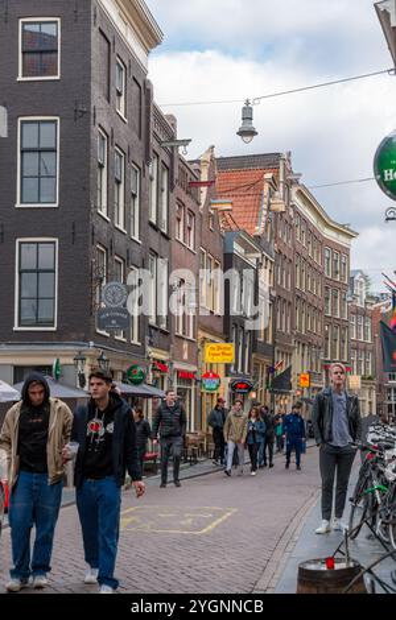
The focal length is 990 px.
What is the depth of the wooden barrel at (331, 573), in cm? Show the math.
Opposite edges: (296, 575), (363, 575)
Actual span ~ 36.6 cm
Span in the image = 363 - 296 = 67 px
Distance = focal length * actual span / span in the image = 990 * 36.6 / 67 = 540.8 cm
